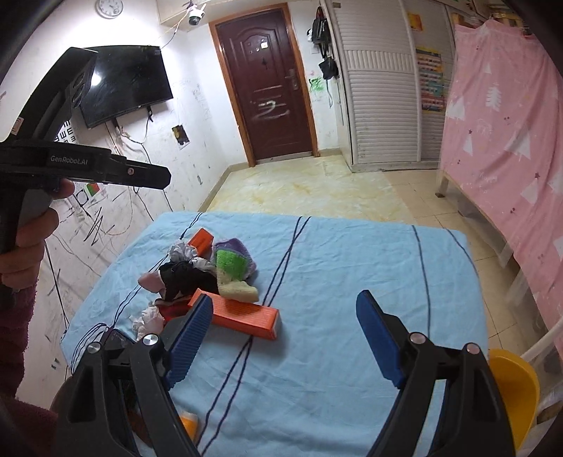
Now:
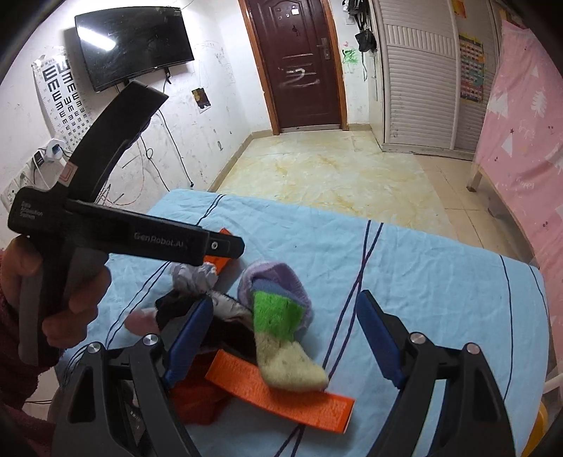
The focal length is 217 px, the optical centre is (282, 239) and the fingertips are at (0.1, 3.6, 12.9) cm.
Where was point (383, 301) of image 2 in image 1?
[304, 261]
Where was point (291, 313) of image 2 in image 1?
[238, 262]
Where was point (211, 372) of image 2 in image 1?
[192, 302]
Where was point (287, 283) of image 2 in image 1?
[237, 248]
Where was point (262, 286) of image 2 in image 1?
[221, 248]
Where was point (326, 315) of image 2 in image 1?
[266, 272]
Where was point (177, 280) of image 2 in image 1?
[173, 254]
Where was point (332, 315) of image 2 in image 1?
[270, 271]
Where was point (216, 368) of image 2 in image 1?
[195, 298]
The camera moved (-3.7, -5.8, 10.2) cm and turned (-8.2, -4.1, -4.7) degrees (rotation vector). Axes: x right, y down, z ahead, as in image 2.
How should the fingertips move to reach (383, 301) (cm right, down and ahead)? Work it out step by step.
In image 1: (304, 261)
Lens distortion: too large to triangulate
Depth ≈ 15.7 cm
Right of the camera ≈ 8.2 cm
Down from the camera ≈ 5.1 cm
From the fingertips = (right, down, depth) - fingertips = (8.2, 5.1, 15.7) - (0.1, 3.6, 12.9) = (8.1, 1.5, 2.8) cm
Between the fingers? no
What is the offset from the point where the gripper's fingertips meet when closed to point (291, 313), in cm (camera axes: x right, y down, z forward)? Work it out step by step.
In image 1: (238, 262)
Lens distortion: small
Without the rotation = (238, 262) rotated by (8.2, 4.1, 4.7) degrees = (254, 228)
Parallax in y = 228 - 313 = -85 px
Pixels from centre = 228 - 239 = -11 px
Depth = (focal length * move down - pixels from centre * move ahead) / parallax = (217 * (-5.8) - (-11) * 10.2) / (-85) = (-1258.6 - (-112.2)) / (-85) = -1146.4 / (-85) = 13.5 cm
Right of the camera ≈ 0.6 cm
Down from the camera ≈ 4.8 cm
From the fingertips = (right, down, depth) - fingertips = (0.6, 4.8, 13.5) - (0.1, 3.6, 12.9) = (0.5, 1.2, 0.6) cm
Between the fingers? maybe
